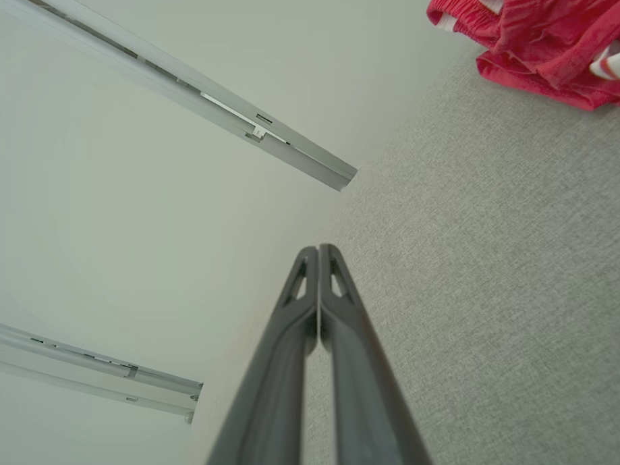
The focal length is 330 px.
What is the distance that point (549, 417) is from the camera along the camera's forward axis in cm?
14.5

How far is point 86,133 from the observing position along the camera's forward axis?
0.729 meters

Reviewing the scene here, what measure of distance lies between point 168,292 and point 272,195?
0.475 m

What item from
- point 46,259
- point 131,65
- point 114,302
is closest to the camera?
point 131,65

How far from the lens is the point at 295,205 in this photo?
0.852 metres

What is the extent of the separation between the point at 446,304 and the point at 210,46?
2.087 feet

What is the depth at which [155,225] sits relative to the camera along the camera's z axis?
0.877 metres

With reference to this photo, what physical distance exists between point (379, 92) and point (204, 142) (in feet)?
1.305

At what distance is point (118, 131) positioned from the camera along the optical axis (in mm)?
729

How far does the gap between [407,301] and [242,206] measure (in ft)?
2.171

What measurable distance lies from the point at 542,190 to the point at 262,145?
0.640 meters

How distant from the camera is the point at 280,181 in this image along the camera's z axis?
2.664 ft

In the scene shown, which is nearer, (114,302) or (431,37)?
(431,37)

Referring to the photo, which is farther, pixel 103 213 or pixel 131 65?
pixel 103 213

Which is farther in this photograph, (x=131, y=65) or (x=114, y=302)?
(x=114, y=302)

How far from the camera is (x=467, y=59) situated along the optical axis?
0.332 m

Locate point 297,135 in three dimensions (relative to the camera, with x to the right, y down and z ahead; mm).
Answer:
(-26, -215, 735)

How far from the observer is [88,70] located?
65.5 cm

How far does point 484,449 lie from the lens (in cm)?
16.3

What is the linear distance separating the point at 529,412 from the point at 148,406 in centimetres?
136.7

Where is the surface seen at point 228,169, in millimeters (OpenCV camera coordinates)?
(-194, -149, 791)

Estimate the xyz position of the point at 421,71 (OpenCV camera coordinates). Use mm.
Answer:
(223, -321, 660)

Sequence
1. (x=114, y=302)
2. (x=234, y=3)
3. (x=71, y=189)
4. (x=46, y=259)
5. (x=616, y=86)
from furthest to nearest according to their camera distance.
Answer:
(x=114, y=302), (x=46, y=259), (x=71, y=189), (x=234, y=3), (x=616, y=86)
